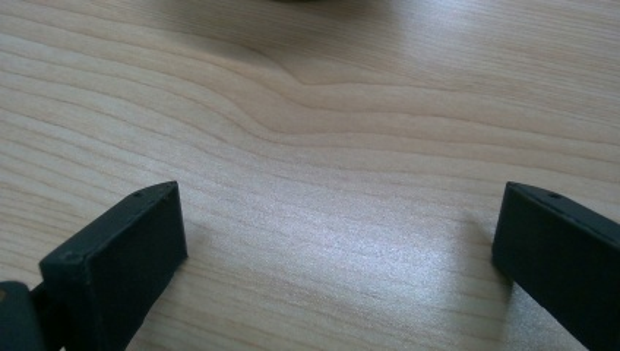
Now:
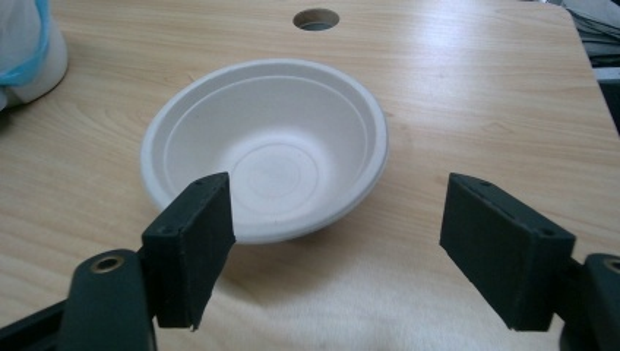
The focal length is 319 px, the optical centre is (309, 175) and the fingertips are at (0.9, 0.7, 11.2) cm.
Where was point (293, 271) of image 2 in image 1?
[328, 42]
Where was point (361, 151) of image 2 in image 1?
out of view
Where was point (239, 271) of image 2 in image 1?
[259, 42]
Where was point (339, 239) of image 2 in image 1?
[383, 15]
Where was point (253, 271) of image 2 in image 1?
[278, 41]
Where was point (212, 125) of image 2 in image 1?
out of view
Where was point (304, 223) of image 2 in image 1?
out of view
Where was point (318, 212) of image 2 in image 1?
out of view
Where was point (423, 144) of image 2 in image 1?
out of view
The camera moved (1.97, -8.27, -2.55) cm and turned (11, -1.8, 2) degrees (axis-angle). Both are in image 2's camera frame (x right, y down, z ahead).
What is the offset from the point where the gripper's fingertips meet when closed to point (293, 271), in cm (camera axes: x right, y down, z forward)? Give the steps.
Same point in image 1: (328, 42)
Lens distortion: small
Corrected for the turn = (328, 42) rotated by (-11, 1.8, -2) degrees = (333, 108)
Shift in y = 108 - 271 = -163 px
Pixels from centre = 108 - 175 = -67 px
Depth = (focal length * move down - pixels from centre * move ahead) / shift = (319 * (-8.27) - (-67) * (-2.55)) / (-163) = (-2638.13 - 170.85) / (-163) = -2808.98 / (-163) = 17.2 cm
Right of the camera = (x - centre x) * depth / focal length = (293 - 309) * 17.2 / 319 = -0.9 cm
Down from the camera = (y - centre y) * depth / focal length = (271 - 175) * 17.2 / 319 = 5.2 cm
From the fingertips = (right, down, depth) - fingertips = (-0.9, 5.2, 17.2) - (0.9, 0.7, 11.2) = (-1.8, 4.5, 6.0) cm
If I closed now, would that point be between the fingertips? no
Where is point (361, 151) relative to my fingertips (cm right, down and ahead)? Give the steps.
Same point in image 1: out of view, so can't triangulate
Depth: about 18.0 cm
Right of the camera = (x - centre x) * depth / focal length = (361 - 309) * 18.0 / 319 = 2.9 cm
Down from the camera = (y - centre y) * depth / focal length = (151 - 175) * 18.0 / 319 = -1.4 cm
From the fingertips = (right, down, depth) - fingertips = (2.9, -1.4, 18.0) - (0.9, 0.7, 11.2) = (2.0, -2.1, 6.8) cm
If I closed now, would that point be between the fingertips? no
